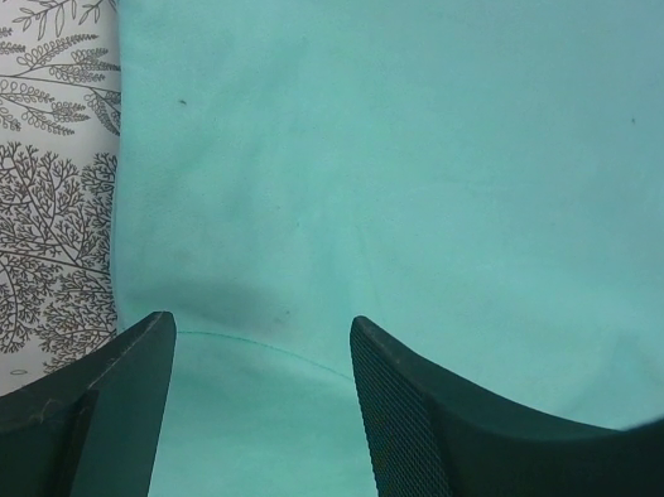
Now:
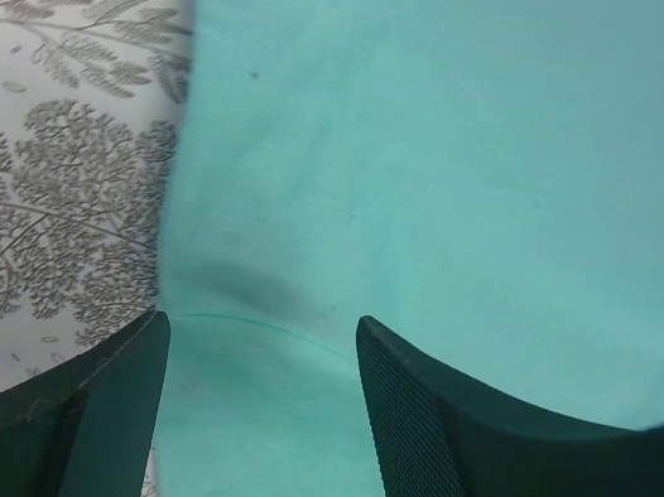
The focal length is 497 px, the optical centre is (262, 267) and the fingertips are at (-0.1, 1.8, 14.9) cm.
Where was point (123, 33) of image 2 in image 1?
[58, 75]
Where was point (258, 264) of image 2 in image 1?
[210, 278]
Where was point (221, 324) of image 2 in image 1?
[183, 340]
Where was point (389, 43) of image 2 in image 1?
[310, 58]
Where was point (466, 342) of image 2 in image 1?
[424, 334]
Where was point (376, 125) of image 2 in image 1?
[308, 136]
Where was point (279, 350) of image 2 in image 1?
[243, 359]
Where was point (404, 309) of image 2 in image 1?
[360, 308]
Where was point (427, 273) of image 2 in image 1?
[376, 270]
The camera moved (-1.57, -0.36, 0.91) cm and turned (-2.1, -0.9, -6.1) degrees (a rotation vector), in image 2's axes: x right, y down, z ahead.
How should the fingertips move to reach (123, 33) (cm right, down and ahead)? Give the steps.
In image 1: (58, 75)
Lens distortion: small
With the camera's turn undone = (58, 75) rotated by (2.1, 0.9, 6.1) degrees = (87, 34)
Shift in x = 87 - 123 = -36 px
Pixels from centre = 87 - 262 = -175 px
Depth = (focal length * move right - pixels from centre * move ahead) / shift = (497 * (-1.57) - (-175) * 0.91) / (-36) = (-780.29 - (-159.25)) / (-36) = -621.04 / (-36) = 17.3 cm
Right of the camera = (x - centre x) * depth / focal length = (123 - 262) * 17.3 / 497 = -4.8 cm
Down from the camera = (y - centre y) * depth / focal length = (33 - 267) * 17.3 / 497 = -8.1 cm
From the fingertips = (right, down, depth) - fingertips = (-4.8, -8.1, 17.3) - (-0.1, 1.8, 14.9) = (-4.7, -9.9, 2.4) cm
Would closing now pinch that exact spot? no
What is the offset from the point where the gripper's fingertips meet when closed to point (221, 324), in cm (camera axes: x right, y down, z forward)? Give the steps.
In image 1: (183, 340)
Lens distortion: small
With the camera's turn undone = (183, 340) rotated by (2.1, 0.9, 6.1) degrees = (185, 313)
Shift in x = 185 - 221 = -36 px
Pixels from centre = 185 - 262 = -77 px
Depth = (focal length * move right - pixels from centre * move ahead) / shift = (497 * (-1.57) - (-77) * 0.91) / (-36) = (-780.29 - (-70.07)) / (-36) = -710.22 / (-36) = 19.7 cm
Right of the camera = (x - centre x) * depth / focal length = (221 - 262) * 19.7 / 497 = -1.6 cm
Down from the camera = (y - centre y) * depth / focal length = (324 - 267) * 19.7 / 497 = 2.3 cm
From the fingertips = (right, down, depth) - fingertips = (-1.6, 2.3, 19.7) - (-0.1, 1.8, 14.9) = (-1.5, 0.5, 4.8) cm
Would closing now pinch that exact spot? no
